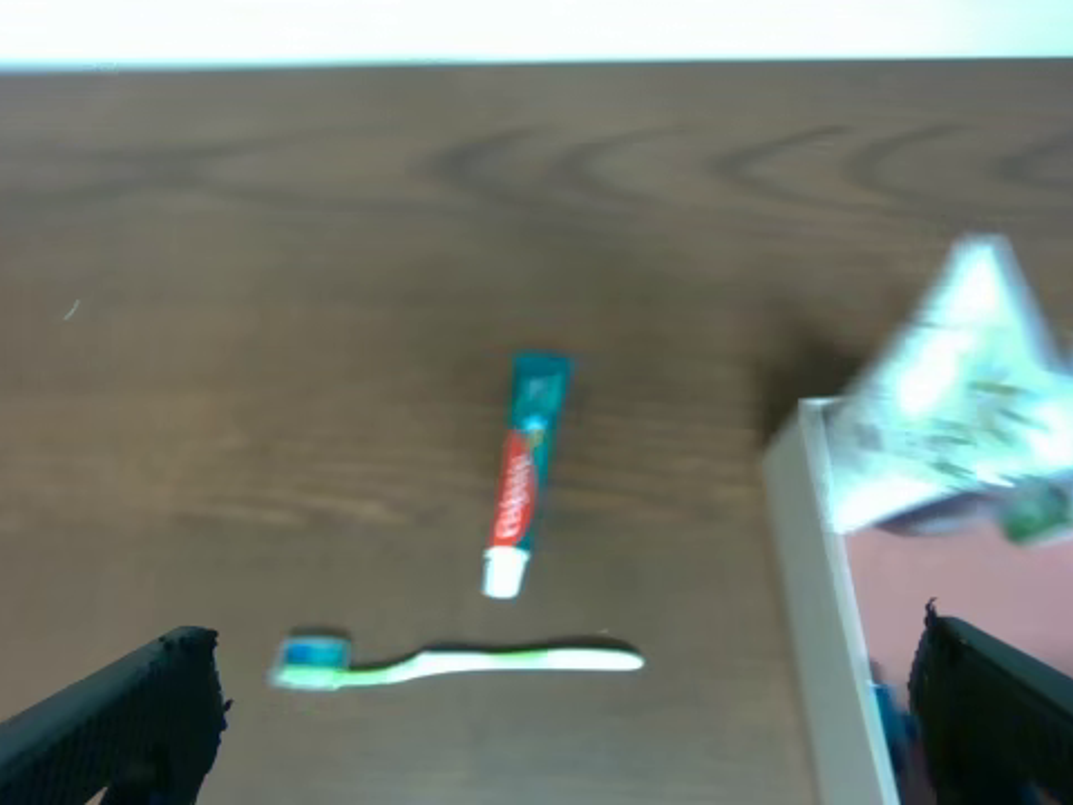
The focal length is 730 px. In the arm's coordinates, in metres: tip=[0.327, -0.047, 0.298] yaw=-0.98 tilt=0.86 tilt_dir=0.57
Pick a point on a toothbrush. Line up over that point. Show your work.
Toothbrush: pixel (311, 667)
Spot straight below the gripper: (538, 702)
Error right in the picture ~ -0.118 m
Error up in the picture ~ 0.016 m
Picture right, in the arm's axes = (cos(yaw), sin(yaw)) = (cos(-0.98), sin(-0.98)) = (0.557, -0.830)
Picture up, in the arm's axes = (-sin(yaw), cos(yaw)) = (0.830, 0.557)
Move = error right * picture right + error up * picture up = -0.118 * (0.557, -0.830) + 0.016 * (0.830, 0.557) = (-0.052, 0.107) m
Target = tip + move = (0.327, -0.047) + (-0.052, 0.107) = (0.275, 0.060) m
Distance to move = sqrt((-0.052)**2 + 0.107**2) = 0.119 m
Lined up before the move (within 0.02 m)? 0.119 >= 0.02, so no
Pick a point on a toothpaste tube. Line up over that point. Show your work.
Toothpaste tube: pixel (539, 367)
Spot straight below the gripper: (538, 702)
Error right in the picture ~ -0.002 m
Error up in the picture ~ 0.189 m
Picture right, in the arm's axes = (cos(yaw), sin(yaw)) = (cos(-0.98), sin(-0.98)) = (0.557, -0.830)
Picture up, in the arm's axes = (-sin(yaw), cos(yaw)) = (0.830, 0.557)
Move = error right * picture right + error up * picture up = -0.002 * (0.557, -0.830) + 0.189 * (0.830, 0.557) = (0.156, 0.107) m
Target = tip + move = (0.327, -0.047) + (0.156, 0.107) = (0.483, 0.060) m
Distance to move = sqrt(0.156**2 + 0.107**2) = 0.189 m
Lined up before the move (within 0.02 m)? 0.189 >= 0.02, so no
